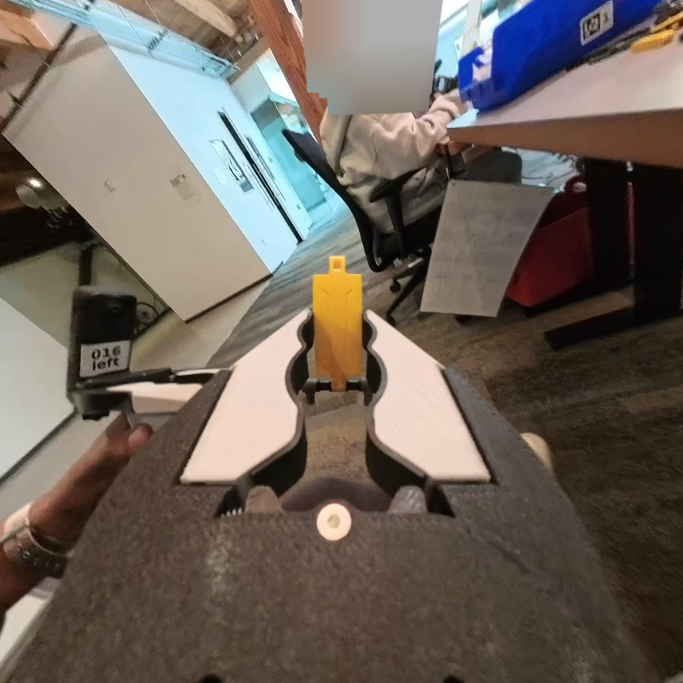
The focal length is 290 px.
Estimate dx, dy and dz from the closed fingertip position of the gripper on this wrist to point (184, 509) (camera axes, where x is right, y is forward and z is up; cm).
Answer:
(-3.1, -9.5, -4.8)

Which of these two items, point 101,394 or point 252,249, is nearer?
point 101,394

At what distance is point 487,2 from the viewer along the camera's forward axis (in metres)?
4.392

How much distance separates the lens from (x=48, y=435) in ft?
11.423

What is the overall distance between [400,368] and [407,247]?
1.229 m

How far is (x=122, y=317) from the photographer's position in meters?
0.267

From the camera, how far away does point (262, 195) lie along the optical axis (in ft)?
16.316

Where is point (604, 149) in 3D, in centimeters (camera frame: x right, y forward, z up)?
(20.3, 22.1, 14.8)

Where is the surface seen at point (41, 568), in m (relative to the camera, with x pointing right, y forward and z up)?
(-0.236, 0.225, -0.179)

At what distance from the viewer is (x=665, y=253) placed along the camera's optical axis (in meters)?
0.727

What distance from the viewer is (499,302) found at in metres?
1.034

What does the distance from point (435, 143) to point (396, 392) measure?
1108 millimetres

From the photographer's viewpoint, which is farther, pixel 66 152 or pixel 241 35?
pixel 241 35

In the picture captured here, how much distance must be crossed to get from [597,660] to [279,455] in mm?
59

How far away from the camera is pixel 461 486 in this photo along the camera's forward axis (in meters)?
0.062

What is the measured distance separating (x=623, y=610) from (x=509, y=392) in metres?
0.514

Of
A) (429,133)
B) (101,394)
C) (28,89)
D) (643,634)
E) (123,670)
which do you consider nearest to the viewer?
(123,670)

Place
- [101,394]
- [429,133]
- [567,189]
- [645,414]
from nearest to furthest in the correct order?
[101,394] → [645,414] → [429,133] → [567,189]

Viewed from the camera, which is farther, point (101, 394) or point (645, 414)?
point (645, 414)

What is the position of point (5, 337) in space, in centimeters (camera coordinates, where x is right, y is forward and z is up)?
(-408.6, 348.1, 4.5)

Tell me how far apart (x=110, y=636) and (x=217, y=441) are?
35 mm

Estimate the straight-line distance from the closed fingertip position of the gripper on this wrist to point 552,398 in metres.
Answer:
0.916

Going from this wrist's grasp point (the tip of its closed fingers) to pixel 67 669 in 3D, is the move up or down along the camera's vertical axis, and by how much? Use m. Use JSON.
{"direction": "down", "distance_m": 0.058}

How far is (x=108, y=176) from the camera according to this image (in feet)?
12.107

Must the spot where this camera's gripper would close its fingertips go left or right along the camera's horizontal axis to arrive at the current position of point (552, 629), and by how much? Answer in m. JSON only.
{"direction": "right", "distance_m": 0.030}

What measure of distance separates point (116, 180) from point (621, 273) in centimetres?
507.4

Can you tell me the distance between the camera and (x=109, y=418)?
9.626ft
